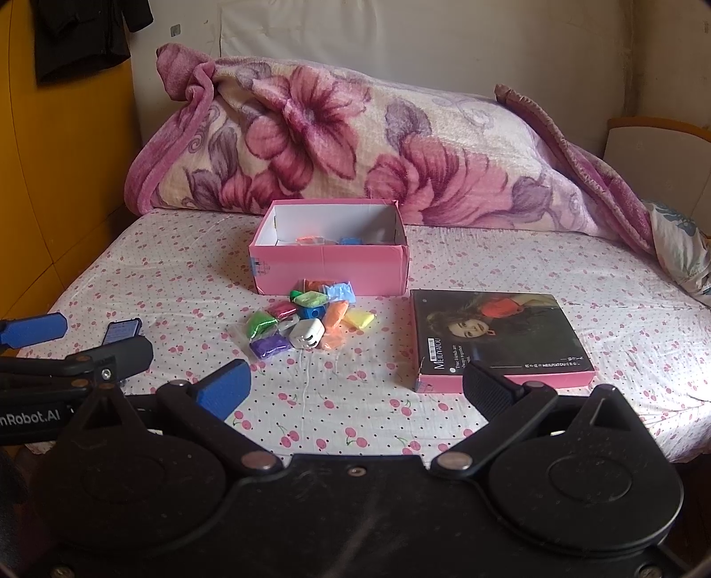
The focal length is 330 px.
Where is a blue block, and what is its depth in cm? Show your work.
Pixel: (305, 311)
Endpoints: (297, 312), (325, 312)
Size in pixels = 325 - 297 = 28 px
True size ≈ 4.7 cm
Depth = focal length × true size / size in pixels = 330 × 4.7 / 28 = 55.4 cm
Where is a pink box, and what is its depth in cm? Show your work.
Pixel: (373, 267)
Endpoints: (249, 247), (408, 247)
Size in pixels = 408 - 249 = 159 px
True size ≈ 27.4 cm
Depth = focal length × true size / size in pixels = 330 × 27.4 / 159 = 56.9 cm
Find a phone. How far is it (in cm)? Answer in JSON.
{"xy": [119, 330], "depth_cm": 50.5}
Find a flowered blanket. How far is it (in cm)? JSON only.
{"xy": [262, 131], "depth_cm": 78.9}
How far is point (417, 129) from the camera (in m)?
0.77
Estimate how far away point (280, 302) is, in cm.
59.5
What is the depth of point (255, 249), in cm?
55.4
